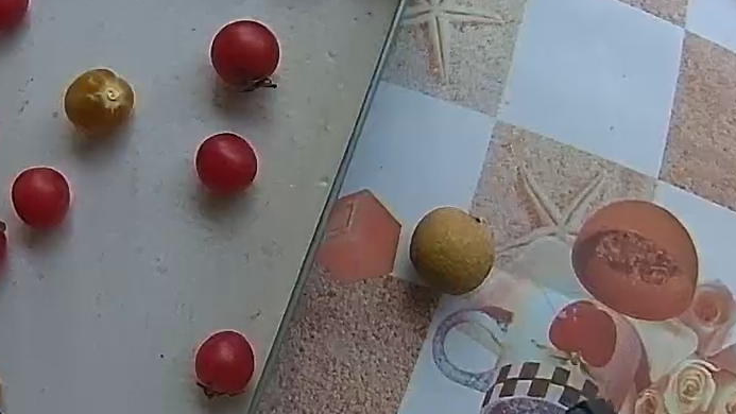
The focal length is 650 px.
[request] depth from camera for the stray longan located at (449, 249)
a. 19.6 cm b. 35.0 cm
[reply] a.
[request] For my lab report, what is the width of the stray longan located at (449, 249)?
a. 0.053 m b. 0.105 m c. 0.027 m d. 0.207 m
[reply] c.
